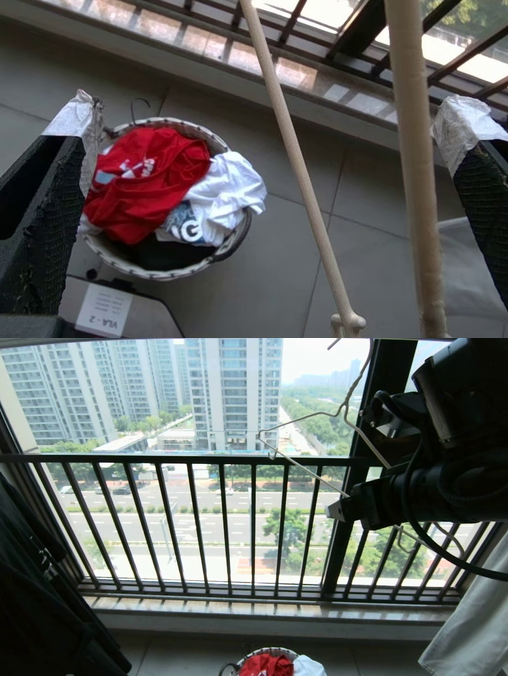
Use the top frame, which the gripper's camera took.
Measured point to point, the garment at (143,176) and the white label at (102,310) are 324 mm apart.
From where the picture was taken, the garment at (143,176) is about 878 mm away.
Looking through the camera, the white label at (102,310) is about 943 mm away.
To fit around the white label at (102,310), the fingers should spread 100 mm.
